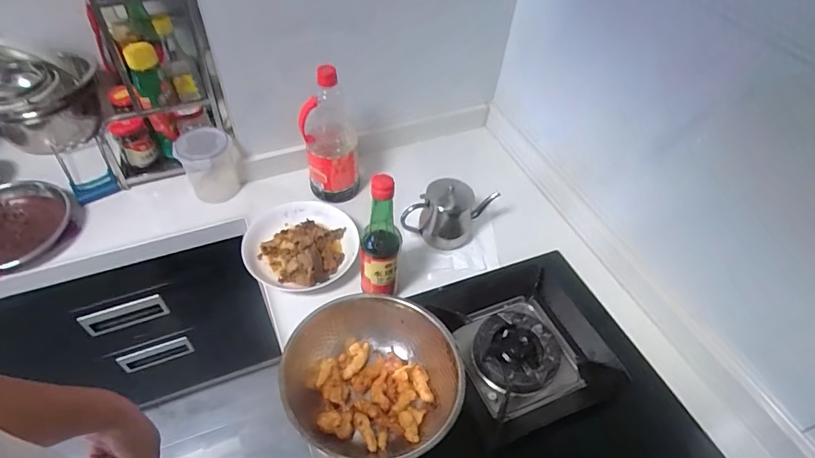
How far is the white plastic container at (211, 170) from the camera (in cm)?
93.8
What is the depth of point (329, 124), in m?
0.809
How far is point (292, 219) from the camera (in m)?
0.816
